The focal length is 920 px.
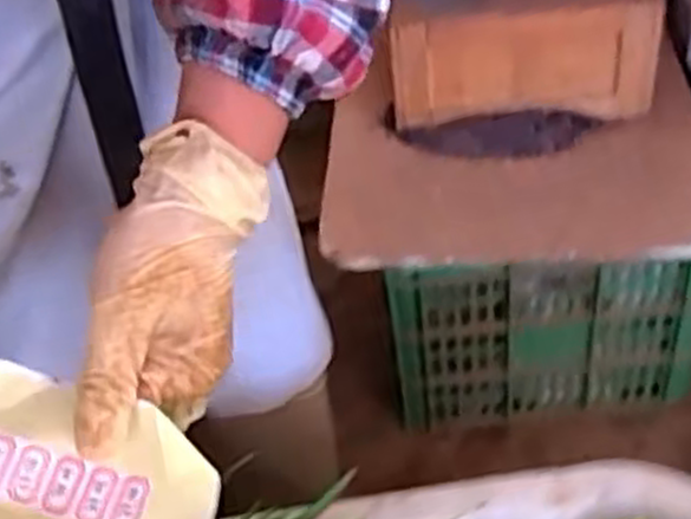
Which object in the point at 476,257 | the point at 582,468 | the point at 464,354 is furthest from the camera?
the point at 464,354

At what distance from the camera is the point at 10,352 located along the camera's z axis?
0.610 m

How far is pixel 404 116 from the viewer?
36.87 inches

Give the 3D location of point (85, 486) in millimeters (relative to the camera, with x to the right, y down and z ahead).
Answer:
(-100, 87, 351)

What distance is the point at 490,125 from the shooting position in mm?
921

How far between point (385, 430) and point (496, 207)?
0.284 metres

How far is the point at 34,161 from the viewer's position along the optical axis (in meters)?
0.529

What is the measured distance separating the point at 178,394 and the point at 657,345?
0.682 m

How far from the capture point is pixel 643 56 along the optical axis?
0.888 metres

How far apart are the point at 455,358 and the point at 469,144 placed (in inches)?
8.47

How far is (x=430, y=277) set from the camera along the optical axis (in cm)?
86.1

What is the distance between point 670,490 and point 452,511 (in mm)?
123

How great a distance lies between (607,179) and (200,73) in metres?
0.597

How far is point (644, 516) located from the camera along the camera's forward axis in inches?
20.81

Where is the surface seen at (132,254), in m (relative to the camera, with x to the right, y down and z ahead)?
(-0.083, -0.002, 0.357)

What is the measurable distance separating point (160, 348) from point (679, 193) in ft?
2.038

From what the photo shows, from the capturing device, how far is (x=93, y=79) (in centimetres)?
46.3

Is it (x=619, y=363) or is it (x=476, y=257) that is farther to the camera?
(x=619, y=363)

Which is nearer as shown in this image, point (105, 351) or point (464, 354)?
point (105, 351)

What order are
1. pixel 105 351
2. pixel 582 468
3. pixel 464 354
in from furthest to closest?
pixel 464 354, pixel 582 468, pixel 105 351

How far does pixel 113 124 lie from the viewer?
481 mm

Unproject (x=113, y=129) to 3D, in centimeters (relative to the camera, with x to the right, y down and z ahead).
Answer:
(-12.1, -6.8, 48.2)
